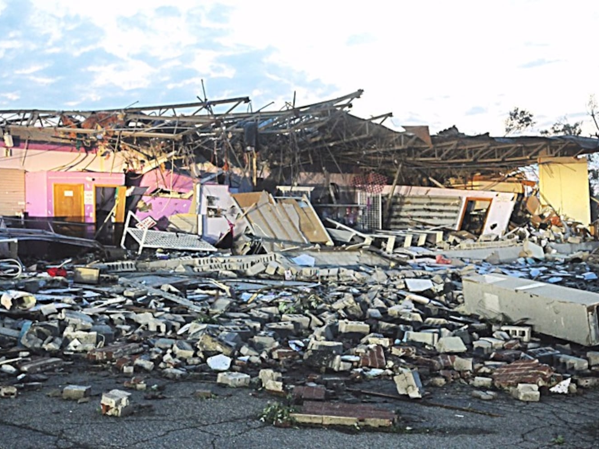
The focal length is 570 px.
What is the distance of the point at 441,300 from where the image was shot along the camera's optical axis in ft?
34.0

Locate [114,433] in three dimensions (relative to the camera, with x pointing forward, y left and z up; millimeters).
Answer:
(4365, 1413, -1604)

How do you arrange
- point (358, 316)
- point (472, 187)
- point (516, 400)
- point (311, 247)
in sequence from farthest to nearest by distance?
point (472, 187) > point (311, 247) > point (358, 316) > point (516, 400)

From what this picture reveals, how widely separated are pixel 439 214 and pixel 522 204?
171 inches

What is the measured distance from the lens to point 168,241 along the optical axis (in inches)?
627

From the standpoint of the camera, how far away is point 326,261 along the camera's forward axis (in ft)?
48.9

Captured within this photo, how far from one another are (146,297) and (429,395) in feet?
17.9

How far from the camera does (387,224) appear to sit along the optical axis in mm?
23029

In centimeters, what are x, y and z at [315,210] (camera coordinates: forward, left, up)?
(1988, -56, 47)

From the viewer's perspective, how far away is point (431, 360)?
6.59 meters

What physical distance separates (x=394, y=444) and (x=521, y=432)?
111cm

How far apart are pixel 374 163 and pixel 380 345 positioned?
1721 centimetres

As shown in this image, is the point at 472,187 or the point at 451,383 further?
the point at 472,187

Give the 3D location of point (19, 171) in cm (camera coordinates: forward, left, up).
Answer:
(1637, 805, 152)

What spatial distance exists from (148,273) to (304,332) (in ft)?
17.6

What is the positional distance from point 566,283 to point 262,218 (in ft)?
27.1

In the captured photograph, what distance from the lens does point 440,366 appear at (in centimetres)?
647

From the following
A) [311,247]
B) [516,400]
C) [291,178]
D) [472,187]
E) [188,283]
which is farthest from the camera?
[472,187]

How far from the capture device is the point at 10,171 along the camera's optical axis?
53.2 ft

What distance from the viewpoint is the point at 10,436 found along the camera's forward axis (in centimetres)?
429

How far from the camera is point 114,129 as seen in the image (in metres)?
15.9

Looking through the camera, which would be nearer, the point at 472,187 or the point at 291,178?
the point at 291,178
